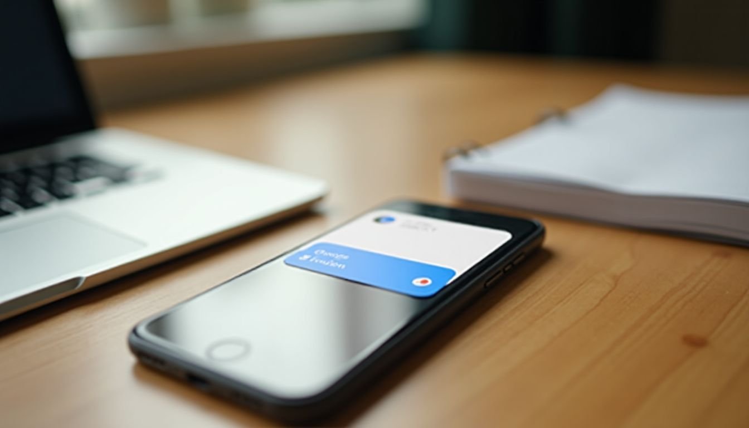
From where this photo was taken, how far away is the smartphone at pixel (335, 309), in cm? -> The smartphone at pixel (335, 309) sits about 31.9 cm away.
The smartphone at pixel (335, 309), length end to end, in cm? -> I'd put the smartphone at pixel (335, 309) at 13.5 cm.
